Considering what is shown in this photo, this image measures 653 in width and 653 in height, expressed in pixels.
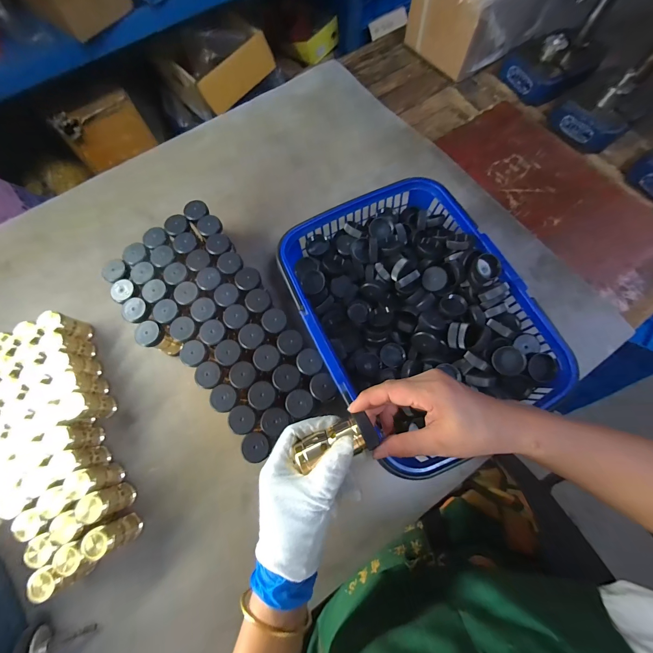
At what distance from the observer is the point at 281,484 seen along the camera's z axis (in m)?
0.240

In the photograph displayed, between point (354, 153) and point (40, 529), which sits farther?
point (354, 153)

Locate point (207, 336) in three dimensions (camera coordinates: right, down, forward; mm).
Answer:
(-154, 13, 377)

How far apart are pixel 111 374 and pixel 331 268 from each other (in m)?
0.368

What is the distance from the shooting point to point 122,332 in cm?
45.9

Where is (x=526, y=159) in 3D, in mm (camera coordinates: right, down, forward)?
(366, -305, 535)

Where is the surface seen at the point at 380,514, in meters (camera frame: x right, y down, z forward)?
(0.068, 0.237, 0.368)

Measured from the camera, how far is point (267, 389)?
1.168 ft

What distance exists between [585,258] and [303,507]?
0.563 m

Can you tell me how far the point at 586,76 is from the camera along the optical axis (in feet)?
2.076

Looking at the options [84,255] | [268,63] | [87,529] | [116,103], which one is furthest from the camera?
[268,63]

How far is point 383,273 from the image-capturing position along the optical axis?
41.5cm

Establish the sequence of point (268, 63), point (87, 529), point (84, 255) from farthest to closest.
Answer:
point (268, 63)
point (84, 255)
point (87, 529)

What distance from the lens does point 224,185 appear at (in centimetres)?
53.0

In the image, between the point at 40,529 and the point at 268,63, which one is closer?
the point at 40,529

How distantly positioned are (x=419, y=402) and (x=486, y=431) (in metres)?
0.057

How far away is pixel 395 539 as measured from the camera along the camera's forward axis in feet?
1.172

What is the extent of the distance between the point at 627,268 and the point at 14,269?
1013mm

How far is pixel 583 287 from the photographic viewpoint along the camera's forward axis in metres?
0.462

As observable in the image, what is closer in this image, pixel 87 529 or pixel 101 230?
pixel 87 529

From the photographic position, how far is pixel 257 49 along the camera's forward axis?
102.8 centimetres

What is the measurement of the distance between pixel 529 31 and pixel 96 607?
48.25 inches
